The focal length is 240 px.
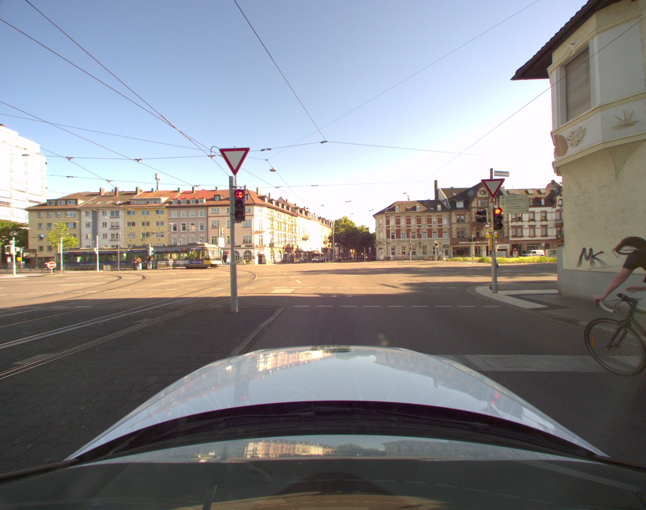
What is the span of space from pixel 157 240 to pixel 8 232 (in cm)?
4373

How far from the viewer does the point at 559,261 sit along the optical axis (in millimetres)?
7705

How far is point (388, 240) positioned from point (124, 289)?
5217 centimetres

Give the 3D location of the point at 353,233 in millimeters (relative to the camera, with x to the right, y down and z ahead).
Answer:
(7277, -5781, 69240)

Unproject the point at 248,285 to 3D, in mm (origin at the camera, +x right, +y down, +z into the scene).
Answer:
(-3828, 1537, 11656)

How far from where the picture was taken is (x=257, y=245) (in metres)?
58.1

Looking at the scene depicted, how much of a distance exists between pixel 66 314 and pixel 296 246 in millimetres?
69575

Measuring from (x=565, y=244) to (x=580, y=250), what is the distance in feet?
1.83

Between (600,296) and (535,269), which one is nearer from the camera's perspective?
(600,296)

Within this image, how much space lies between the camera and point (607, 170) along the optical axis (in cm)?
625

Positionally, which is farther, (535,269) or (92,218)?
(92,218)

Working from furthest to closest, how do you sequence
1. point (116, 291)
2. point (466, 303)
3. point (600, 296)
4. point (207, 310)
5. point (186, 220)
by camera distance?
point (186, 220) → point (116, 291) → point (466, 303) → point (207, 310) → point (600, 296)

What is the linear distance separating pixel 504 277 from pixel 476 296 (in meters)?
7.69

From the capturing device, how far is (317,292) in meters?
9.34

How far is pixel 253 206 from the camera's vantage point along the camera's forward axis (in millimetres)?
58074

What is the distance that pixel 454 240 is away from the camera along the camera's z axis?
5720 centimetres

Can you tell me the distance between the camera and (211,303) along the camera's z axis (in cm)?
735

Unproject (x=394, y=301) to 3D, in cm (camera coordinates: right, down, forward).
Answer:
(216, 151, 779)

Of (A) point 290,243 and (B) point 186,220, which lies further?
(A) point 290,243

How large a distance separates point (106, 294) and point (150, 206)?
60.0 metres

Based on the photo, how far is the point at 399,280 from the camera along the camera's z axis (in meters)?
13.3

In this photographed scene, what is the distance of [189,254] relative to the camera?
32.1 metres

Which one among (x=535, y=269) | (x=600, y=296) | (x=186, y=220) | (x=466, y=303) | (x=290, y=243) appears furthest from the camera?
(x=290, y=243)
